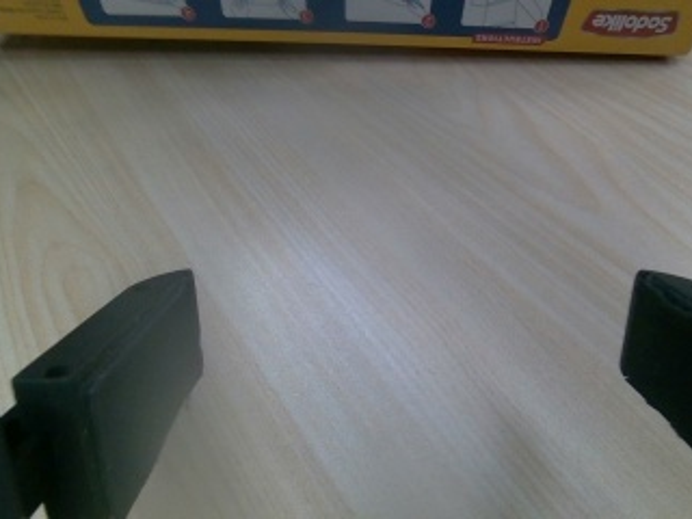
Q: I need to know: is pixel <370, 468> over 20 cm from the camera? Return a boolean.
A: false
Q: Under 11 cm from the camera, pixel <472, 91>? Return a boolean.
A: false
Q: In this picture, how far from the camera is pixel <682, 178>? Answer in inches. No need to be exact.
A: 7
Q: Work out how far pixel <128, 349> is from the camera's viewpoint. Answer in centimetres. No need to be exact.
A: 7
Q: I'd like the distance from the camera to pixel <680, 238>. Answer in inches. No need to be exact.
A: 6
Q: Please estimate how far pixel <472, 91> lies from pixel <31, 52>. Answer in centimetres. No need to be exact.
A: 22
